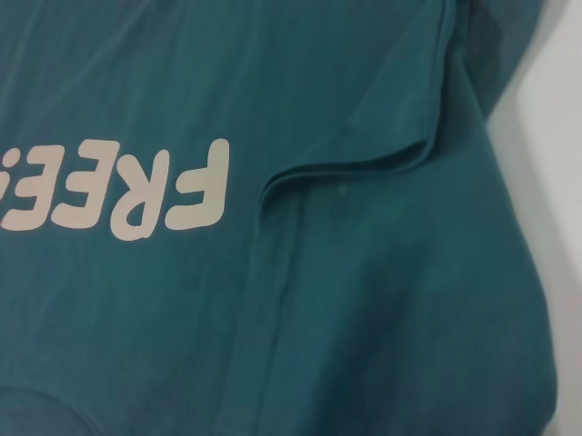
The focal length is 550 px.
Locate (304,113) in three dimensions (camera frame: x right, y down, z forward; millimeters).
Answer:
(4, -51, 264)

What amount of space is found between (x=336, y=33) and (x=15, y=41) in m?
0.244

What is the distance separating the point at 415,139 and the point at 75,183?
201 millimetres

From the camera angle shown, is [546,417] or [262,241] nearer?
[546,417]

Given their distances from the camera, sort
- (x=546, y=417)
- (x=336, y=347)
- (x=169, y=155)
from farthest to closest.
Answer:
(x=169, y=155) → (x=336, y=347) → (x=546, y=417)

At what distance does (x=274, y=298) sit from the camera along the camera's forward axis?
0.770 ft

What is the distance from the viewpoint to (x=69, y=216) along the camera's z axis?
30.6 centimetres

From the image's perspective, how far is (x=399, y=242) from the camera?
0.710ft

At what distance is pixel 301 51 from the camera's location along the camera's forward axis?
278 millimetres

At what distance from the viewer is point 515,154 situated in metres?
0.219

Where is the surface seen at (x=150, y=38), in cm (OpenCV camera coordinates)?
(-8.6, -10.7, 32.9)

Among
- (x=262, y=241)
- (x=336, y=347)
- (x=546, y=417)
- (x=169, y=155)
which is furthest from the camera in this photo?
(x=169, y=155)

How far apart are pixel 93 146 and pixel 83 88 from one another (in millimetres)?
46

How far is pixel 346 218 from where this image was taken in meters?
0.231

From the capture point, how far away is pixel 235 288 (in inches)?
9.70

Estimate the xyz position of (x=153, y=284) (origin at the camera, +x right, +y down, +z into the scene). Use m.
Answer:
(-0.069, 0.032, 0.267)

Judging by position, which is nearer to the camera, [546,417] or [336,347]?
[546,417]

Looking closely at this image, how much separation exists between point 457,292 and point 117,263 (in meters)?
0.169

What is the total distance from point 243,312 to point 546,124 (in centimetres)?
14.6

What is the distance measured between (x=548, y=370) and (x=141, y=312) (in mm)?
177

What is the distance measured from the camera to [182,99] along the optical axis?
0.302 meters

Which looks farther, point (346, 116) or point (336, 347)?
point (346, 116)

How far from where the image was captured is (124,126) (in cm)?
31.4
